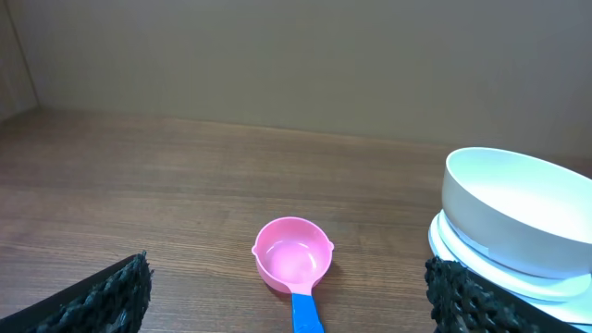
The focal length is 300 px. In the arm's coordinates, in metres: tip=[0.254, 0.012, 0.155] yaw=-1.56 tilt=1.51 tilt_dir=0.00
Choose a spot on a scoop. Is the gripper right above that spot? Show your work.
Scoop: pixel (291, 261)
Where the gripper would land: below the picture
Offset right in the picture ≈ 0.009 m
Offset up in the picture ≈ 0.153 m
Picture right, in the arm's axes = (cos(yaw), sin(yaw)) = (cos(-1.56), sin(-1.56)) = (0.011, -1.000)
Picture up, in the arm's axes = (-sin(yaw), cos(yaw)) = (1.000, 0.011)
Move = offset right × picture right + offset up × picture up = 0.009 × (0.011, -1.000) + 0.153 × (1.000, 0.011) = (0.153, -0.007) m
Goal = tip + move = (0.254, 0.012) + (0.153, -0.007) = (0.407, 0.005) m
Distance to move = √(0.153² + (-0.007)²) = 0.153 m
Lined up (within 0.02 m)? 0.153 ≥ 0.02, so no
